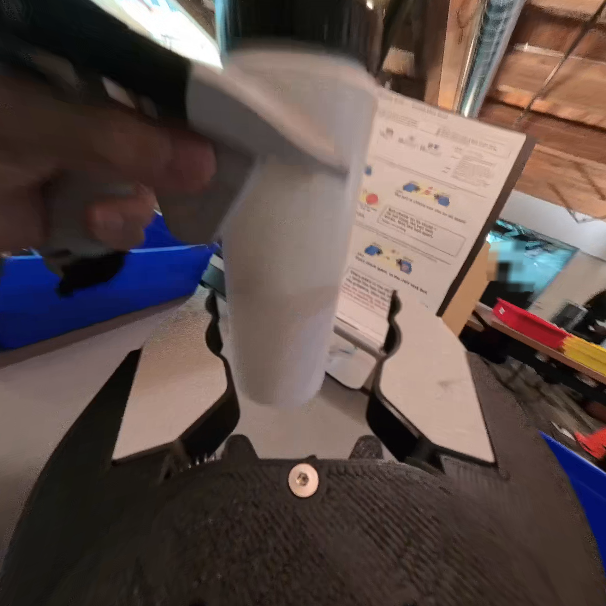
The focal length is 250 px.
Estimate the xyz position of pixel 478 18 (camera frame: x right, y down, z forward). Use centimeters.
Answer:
(154.0, -249.3, 222.5)

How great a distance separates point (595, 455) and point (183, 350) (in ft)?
11.84

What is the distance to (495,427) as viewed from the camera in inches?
2.50

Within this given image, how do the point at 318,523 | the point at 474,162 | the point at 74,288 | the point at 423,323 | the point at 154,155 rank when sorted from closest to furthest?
the point at 318,523, the point at 154,155, the point at 423,323, the point at 74,288, the point at 474,162

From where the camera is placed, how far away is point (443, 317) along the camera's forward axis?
0.35 m

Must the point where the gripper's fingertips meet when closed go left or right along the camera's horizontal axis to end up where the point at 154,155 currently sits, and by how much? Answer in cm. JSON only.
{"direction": "left", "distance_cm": 4.5}

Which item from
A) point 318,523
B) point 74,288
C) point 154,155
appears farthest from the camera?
point 74,288

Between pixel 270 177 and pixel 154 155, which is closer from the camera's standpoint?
pixel 154 155

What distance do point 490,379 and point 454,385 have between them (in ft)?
0.04

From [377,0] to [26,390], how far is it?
4.04 metres

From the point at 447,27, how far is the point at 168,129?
12.390 ft

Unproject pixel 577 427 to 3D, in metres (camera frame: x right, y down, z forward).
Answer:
(2.953, 1.336, 2.735)

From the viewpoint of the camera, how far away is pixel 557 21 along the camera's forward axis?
2.60 m

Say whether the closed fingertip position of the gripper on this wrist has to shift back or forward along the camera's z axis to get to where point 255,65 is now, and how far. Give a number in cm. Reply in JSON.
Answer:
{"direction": "back", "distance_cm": 6.0}

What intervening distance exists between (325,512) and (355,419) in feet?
1.11

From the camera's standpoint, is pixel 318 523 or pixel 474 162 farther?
pixel 474 162

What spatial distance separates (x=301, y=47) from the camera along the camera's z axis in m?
0.08

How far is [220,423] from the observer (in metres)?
0.07

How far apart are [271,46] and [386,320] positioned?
324mm

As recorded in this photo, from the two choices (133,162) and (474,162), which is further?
(474,162)

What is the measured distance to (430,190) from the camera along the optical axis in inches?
15.88

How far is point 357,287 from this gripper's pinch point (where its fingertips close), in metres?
0.25

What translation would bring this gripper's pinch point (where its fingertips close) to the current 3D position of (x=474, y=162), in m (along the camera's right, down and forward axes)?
(0.280, -0.221, 0.270)

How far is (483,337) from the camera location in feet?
5.19

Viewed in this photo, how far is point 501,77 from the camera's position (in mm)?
3183

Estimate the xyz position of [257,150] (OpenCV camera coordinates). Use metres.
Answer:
(-0.014, -0.047, 0.078)

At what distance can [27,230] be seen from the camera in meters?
0.11
